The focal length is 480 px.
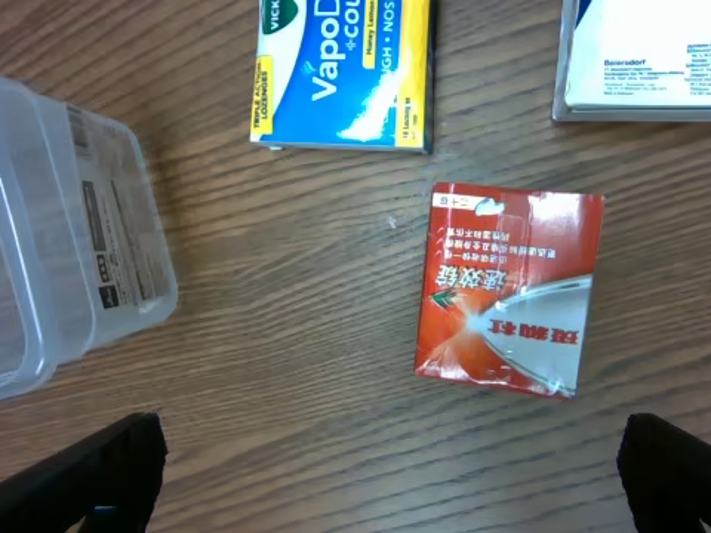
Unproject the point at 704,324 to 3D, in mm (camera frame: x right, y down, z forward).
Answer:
(157, 26, 206)

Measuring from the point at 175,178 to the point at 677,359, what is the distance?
268 millimetres

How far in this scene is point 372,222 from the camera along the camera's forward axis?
24.2 cm

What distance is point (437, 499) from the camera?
245mm

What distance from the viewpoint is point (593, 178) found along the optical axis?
21.3 centimetres

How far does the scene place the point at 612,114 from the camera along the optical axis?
0.19m

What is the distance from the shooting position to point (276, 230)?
255 millimetres

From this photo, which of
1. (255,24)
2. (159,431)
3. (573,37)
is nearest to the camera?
(159,431)

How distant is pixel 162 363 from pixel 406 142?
186 mm

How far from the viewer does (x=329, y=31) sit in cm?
20.6

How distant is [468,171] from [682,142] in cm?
9.4

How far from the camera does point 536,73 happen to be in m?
0.21

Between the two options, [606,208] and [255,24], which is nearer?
[606,208]

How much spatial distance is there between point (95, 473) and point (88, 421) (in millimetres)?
257

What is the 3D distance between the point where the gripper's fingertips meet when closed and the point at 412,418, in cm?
15.8

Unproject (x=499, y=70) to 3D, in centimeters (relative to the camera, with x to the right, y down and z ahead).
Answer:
(6.8, -9.2, 21.9)

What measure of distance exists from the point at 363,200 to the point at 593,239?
109mm

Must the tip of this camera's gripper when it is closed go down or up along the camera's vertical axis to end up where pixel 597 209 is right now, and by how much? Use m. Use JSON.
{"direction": "up", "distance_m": 0.058}

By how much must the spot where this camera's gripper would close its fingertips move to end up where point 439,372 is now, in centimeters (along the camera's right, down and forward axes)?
(3.1, 1.2, 11.6)

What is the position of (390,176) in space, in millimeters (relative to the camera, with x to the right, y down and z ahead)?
(18, -44, 237)

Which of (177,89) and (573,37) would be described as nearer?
(573,37)

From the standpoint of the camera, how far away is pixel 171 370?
27.9 cm

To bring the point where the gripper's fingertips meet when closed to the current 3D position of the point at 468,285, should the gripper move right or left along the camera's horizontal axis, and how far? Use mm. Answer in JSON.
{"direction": "right", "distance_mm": 43}

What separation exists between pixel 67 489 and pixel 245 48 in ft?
0.76

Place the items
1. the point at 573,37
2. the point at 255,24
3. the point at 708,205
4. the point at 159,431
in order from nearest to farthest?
the point at 159,431 < the point at 573,37 < the point at 708,205 < the point at 255,24

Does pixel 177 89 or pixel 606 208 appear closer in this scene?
pixel 606 208

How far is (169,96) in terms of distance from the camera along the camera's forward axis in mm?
264
